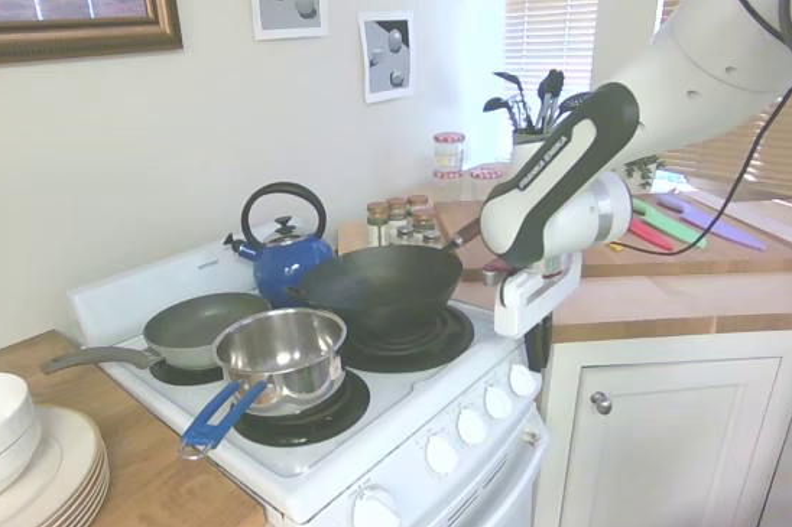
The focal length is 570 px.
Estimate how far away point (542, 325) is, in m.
0.824
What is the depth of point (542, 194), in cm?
58.7
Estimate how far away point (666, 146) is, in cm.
50.6
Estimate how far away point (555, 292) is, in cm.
82.0
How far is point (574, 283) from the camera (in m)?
0.861
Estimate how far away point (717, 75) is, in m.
0.444
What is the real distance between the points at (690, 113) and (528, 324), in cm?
36.8
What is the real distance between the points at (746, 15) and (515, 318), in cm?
42.8
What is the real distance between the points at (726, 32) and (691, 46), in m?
0.027
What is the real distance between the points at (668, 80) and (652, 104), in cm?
2.2
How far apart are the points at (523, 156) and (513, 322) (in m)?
0.216
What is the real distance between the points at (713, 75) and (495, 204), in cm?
24.9
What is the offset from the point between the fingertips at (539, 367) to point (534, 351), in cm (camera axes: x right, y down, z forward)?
-1.6, -2.7, -2.0
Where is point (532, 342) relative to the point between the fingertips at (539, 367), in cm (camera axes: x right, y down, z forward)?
-2.0, -4.1, -2.6
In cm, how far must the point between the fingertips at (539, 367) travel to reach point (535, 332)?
7.4
